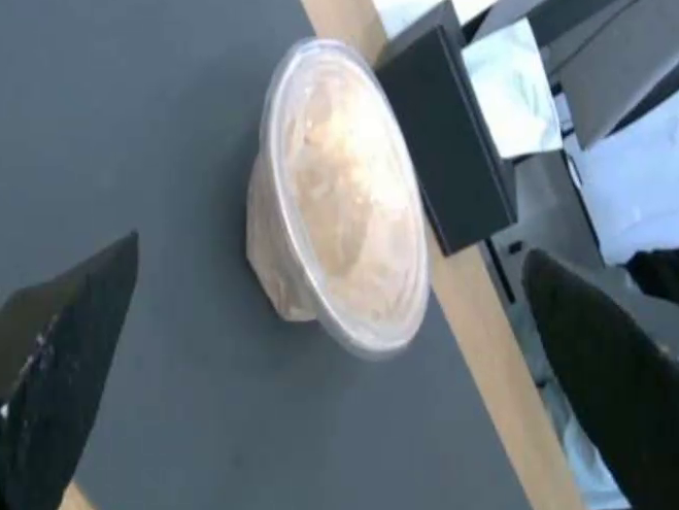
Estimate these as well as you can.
Distance to the point at (640, 184) exceeds distance to the point at (335, 167) by how much, in cm? Just the number.
217.1
Give me the range from the camera to the point at (611, 438). In cm, please. Just the number.
10.1
Who's farther from the camera here, the point at (376, 46) or the point at (175, 117)?
point at (376, 46)
Please give distance of the point at (175, 117) from the point at (335, 167). In cm, please. Just the number.
12.6
